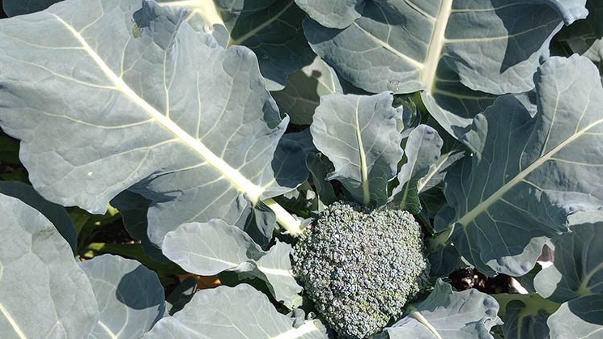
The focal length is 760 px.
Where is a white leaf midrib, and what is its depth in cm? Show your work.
Position in the image: (167, 120)
Endpoints: (52, 14), (257, 200)
Size in the image = √((257 - 52)² + (200 - 14)²) = 277 px
True size ≈ 20.7 cm
Distance = focal length · true size / size in the image = 760 · 20.7 / 277 = 56.8 cm
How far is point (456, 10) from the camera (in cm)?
62.3
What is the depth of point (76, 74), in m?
0.518
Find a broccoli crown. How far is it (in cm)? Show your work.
Position in the image: (360, 266)
Endpoints: (324, 319), (401, 211)
Size in the image = √((401 - 324)² + (319 - 211)²) = 133 px
True size ≈ 11.0 cm
Distance = focal length · true size / size in the image = 760 · 11.0 / 133 = 62.9 cm
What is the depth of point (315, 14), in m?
0.599
